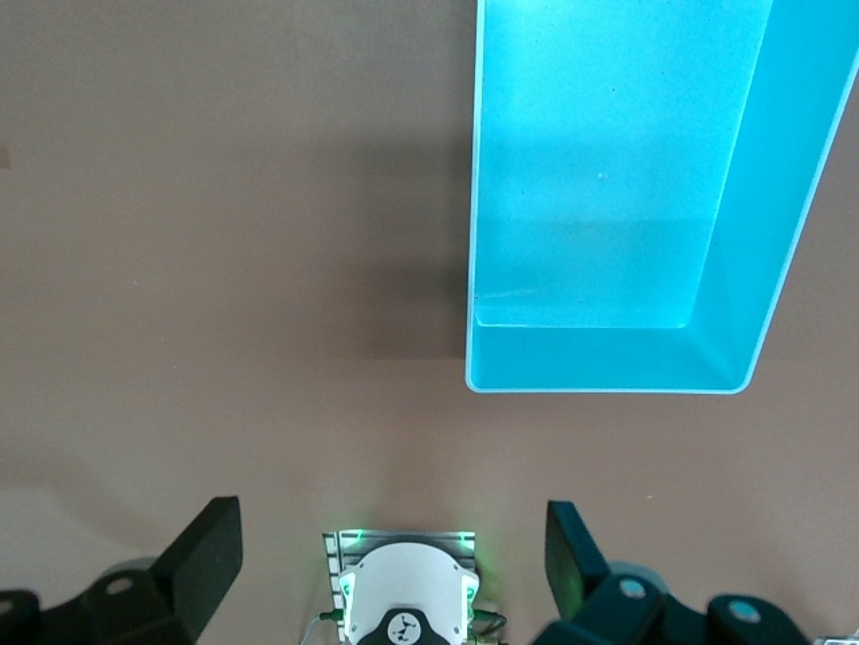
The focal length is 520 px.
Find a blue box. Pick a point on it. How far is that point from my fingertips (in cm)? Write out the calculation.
Where the fingertips would meet: pixel (398, 513), depth ≈ 16.4 cm
Blue box: pixel (654, 135), depth ≈ 44.2 cm
Forward = object depth - fingertip depth = 44.2 - 16.4 = 27.8 cm
Right of the fingertips ≈ 20.1 cm
Down from the fingertips ≈ -22.2 cm
Straight-line distance = sqrt(forward^2 + right^2 + down^2) = sqrt(27.8^2 + 20.1^2 + (-22.2)^2) = 40.9 cm
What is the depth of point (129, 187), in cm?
46.5
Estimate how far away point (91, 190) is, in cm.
46.5
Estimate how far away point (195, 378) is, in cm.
56.1
